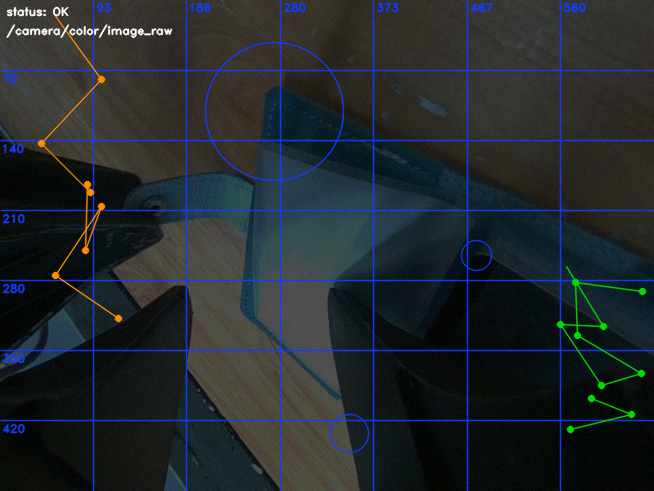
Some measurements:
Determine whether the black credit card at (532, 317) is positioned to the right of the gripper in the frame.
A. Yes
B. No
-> A.
